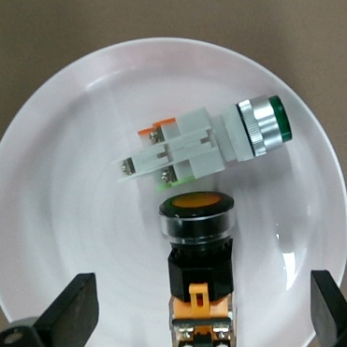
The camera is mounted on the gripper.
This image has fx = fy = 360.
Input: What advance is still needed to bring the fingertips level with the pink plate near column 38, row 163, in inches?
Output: 1.5 inches
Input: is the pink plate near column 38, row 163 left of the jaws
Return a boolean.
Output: true
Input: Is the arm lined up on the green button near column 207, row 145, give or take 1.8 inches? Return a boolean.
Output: false
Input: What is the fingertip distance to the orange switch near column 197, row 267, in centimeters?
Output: 1.0 centimeters
